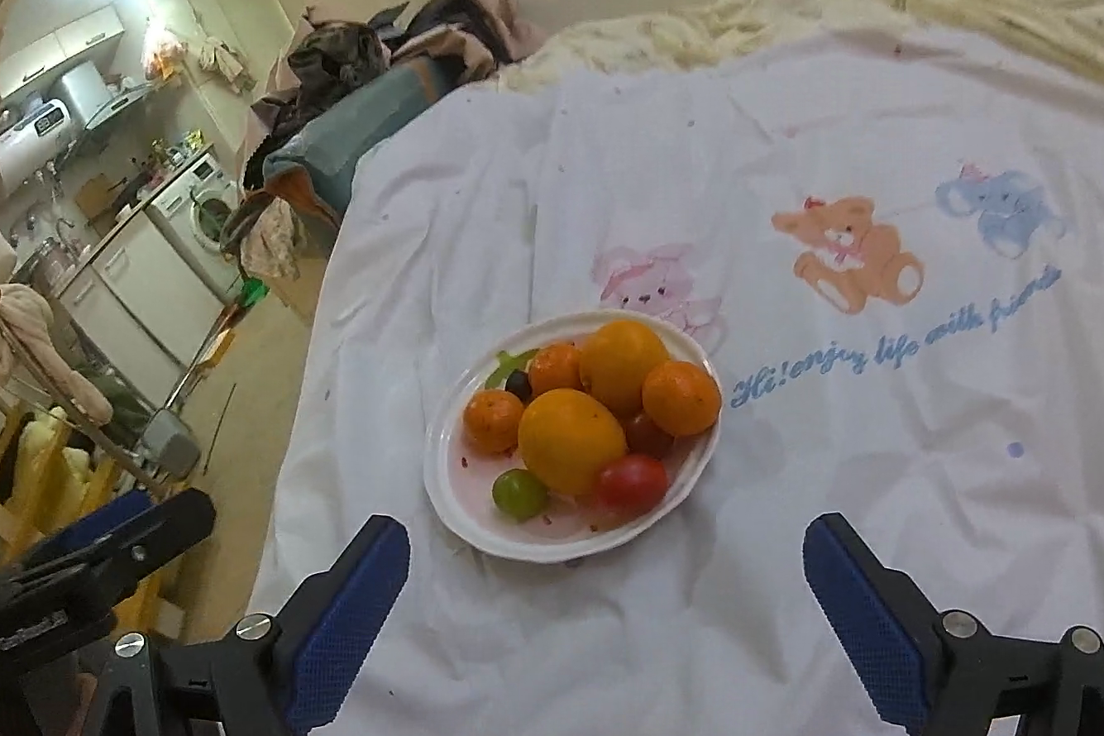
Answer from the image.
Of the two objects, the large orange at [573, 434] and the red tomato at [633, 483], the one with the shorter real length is the red tomato.
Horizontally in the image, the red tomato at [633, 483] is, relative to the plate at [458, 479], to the right.
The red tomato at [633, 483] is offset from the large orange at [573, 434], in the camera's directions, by 1.2 inches to the right, 0.9 inches down and 0.5 inches back.
